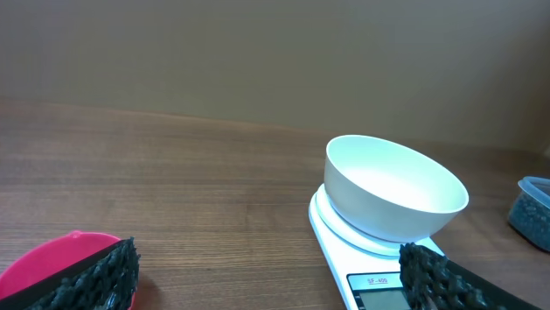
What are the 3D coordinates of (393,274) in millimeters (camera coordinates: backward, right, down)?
(-297, 126, 127)

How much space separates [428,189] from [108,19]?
0.570m

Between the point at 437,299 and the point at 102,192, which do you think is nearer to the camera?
the point at 437,299

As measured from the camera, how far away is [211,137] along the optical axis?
53.3 cm

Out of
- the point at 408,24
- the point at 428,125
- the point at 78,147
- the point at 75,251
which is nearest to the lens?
the point at 75,251

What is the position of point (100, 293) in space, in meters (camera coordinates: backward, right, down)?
(-0.077, -0.048, 0.038)

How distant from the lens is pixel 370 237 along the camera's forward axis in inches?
12.11

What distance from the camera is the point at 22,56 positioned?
48.6 cm

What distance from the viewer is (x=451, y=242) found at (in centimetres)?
40.3

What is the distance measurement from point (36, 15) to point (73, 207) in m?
0.358

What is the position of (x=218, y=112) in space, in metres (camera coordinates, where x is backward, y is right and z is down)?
(-0.607, -0.121, -0.090)

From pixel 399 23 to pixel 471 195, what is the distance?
0.373 meters

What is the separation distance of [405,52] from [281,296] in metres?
0.569

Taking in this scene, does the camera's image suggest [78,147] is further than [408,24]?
No

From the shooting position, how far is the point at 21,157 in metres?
0.376

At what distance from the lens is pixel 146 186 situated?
14.77 inches

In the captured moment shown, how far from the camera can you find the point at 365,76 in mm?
626

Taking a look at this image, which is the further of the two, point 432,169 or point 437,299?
point 432,169

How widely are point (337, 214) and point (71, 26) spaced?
52.7cm

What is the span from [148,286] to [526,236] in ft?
1.771

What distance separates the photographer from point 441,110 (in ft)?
2.342

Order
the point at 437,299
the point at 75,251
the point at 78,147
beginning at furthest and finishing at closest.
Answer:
the point at 78,147
the point at 75,251
the point at 437,299

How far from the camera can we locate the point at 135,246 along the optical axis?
291 millimetres
